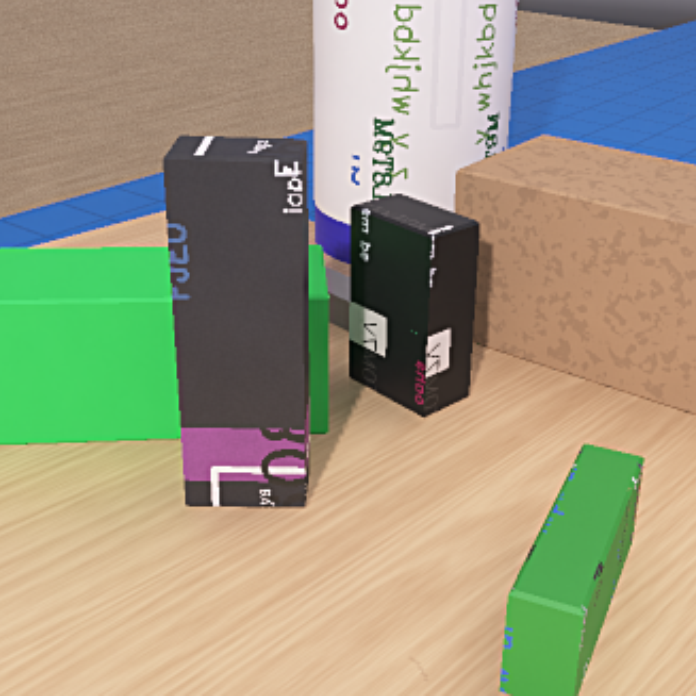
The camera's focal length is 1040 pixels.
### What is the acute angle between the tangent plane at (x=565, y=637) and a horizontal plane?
approximately 90°

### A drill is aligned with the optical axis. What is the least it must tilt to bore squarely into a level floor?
approximately 64°

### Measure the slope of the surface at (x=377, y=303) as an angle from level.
approximately 90°

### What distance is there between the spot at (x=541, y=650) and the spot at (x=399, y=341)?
approximately 109 millimeters

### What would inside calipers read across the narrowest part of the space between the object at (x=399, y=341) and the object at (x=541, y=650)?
approximately 56 millimeters

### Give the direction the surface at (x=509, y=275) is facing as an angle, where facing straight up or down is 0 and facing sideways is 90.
approximately 90°

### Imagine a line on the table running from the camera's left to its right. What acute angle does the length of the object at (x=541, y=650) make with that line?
approximately 65°

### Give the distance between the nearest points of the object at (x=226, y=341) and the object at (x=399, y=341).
approximately 38 millimeters

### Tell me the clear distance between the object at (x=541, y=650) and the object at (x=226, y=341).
approximately 57 millimeters

